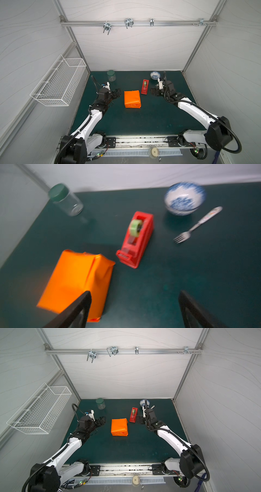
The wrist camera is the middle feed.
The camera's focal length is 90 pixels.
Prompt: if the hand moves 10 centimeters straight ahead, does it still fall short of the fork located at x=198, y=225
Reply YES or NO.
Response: YES

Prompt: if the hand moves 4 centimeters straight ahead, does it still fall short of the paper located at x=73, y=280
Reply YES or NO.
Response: YES

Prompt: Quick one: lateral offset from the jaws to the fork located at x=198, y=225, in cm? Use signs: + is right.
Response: 20.8

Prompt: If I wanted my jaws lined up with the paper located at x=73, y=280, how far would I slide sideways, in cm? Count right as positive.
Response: -14.7

